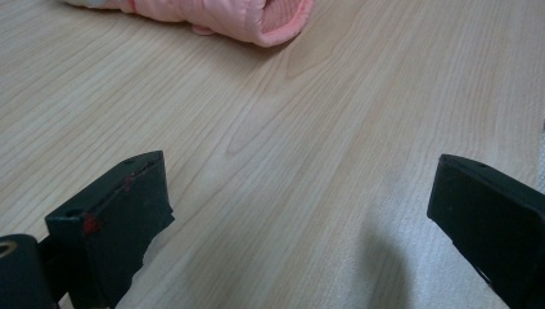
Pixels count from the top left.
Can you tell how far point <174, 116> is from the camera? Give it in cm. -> about 14.6 centimetres
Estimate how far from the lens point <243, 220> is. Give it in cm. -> about 11.5 centimetres
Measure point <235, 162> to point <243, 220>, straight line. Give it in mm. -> about 28 millimetres
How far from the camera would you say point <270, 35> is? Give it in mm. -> about 158 millimetres
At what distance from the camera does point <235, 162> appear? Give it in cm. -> about 13.0 centimetres
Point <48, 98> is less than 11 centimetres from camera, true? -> no
